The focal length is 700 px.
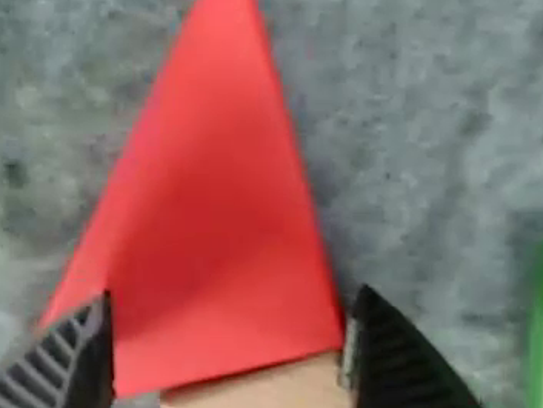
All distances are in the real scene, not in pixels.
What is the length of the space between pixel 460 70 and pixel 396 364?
0.047 m

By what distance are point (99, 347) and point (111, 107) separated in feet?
0.131

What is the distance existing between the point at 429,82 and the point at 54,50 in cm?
6.0

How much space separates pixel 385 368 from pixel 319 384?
26 mm

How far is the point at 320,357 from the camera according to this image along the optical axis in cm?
12.8

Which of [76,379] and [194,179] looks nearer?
[76,379]

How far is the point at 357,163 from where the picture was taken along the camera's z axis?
12.0 cm

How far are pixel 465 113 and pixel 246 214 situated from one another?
38 mm

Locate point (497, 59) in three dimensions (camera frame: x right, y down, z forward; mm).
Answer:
(34, -22, 116)

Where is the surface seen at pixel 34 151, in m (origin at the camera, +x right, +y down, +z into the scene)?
(-0.041, -0.009, 0.117)

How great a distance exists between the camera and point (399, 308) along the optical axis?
0.427ft

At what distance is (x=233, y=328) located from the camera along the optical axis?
0.126m

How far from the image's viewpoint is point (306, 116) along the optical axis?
0.117 meters

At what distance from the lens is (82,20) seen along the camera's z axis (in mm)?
110

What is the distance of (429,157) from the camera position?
0.395 ft

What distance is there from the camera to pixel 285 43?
0.370 ft

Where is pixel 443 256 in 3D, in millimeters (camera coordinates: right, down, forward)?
(29, 9, 127)

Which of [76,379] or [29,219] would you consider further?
[29,219]

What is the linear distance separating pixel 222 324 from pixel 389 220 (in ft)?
0.113

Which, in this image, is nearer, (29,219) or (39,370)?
(39,370)

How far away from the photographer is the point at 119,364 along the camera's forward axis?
5.05 inches
